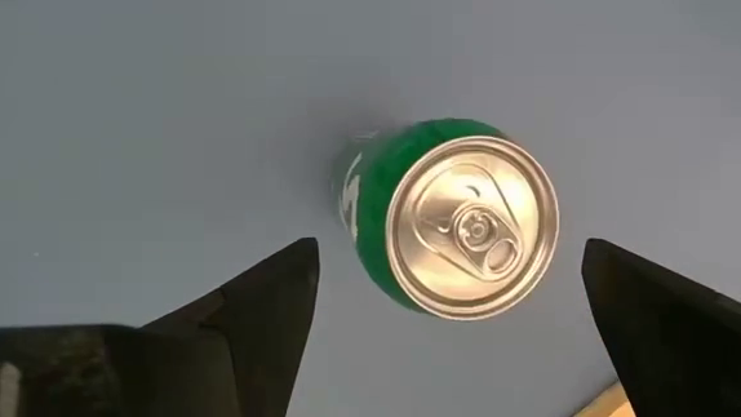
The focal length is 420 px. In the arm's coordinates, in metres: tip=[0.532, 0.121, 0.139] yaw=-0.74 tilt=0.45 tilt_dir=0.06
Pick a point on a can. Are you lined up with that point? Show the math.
Can: pixel (452, 216)
Spot straight below the gripper: (453, 257)
Error right in the image ~ -0.002 m
Error up in the image ~ 0.011 m
Image right, in the arm's axes = (cos(yaw), sin(yaw)) = (cos(-0.74), sin(-0.74)) = (0.738, -0.674)
Image up, in the arm's axes = (-sin(yaw), cos(yaw)) = (0.674, 0.738)
Move = error right * image right + error up * image up = -0.002 * (0.738, -0.674) + 0.011 * (0.674, 0.738) = (0.006, 0.009) m
Target = tip + move = (0.532, 0.121) + (0.006, 0.009) = (0.538, 0.130) m
Length of the move = sqrt(0.006**2 + 0.009**2) = 0.011 m
Lined up (within 0.02 m)? 0.011 < 0.02, so yes
